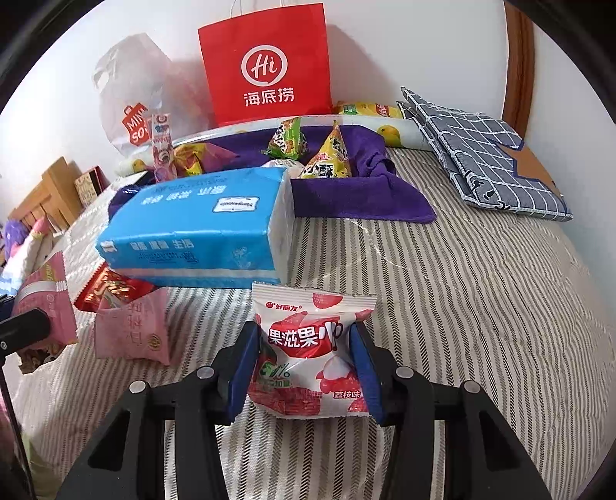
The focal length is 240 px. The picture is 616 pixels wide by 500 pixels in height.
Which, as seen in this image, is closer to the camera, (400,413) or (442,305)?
(400,413)

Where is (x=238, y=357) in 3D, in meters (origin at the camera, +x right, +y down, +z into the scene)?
(-0.026, 0.036, 0.087)

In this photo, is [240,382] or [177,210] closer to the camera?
[240,382]

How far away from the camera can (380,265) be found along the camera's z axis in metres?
0.17

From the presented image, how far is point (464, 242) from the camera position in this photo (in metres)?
0.18

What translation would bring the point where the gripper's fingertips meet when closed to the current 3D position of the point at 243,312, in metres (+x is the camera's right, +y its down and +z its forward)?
(-0.042, -0.006, 0.023)

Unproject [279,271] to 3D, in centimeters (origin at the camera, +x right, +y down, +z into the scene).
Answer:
(-1.6, 0.3, 14.7)

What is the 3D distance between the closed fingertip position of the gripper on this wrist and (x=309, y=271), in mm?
56

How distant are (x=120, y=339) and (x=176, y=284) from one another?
65mm

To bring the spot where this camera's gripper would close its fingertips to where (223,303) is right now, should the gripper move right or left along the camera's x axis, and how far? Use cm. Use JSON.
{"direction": "left", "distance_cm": 5.8}

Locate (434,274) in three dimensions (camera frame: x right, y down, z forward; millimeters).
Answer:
(99, 6, 162)

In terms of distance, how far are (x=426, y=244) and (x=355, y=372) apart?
13.6 centimetres

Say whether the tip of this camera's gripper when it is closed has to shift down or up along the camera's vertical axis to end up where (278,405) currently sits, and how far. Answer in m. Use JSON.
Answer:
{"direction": "down", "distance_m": 0.031}

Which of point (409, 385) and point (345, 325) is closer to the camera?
point (409, 385)

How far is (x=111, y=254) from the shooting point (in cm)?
14.3

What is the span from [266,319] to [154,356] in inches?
3.26

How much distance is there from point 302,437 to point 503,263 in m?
0.21

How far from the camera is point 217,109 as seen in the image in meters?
0.37

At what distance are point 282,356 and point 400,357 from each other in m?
0.07

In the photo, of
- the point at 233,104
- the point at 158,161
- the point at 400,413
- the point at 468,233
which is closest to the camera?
the point at 400,413

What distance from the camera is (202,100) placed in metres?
0.39

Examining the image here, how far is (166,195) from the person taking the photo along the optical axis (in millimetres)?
157

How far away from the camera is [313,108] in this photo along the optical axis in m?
0.35

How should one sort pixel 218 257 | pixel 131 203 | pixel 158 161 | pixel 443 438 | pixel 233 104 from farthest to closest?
pixel 233 104, pixel 158 161, pixel 131 203, pixel 218 257, pixel 443 438

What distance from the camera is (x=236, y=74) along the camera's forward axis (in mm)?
309

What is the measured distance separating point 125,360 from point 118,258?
3.14 inches

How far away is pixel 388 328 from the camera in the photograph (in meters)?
0.14
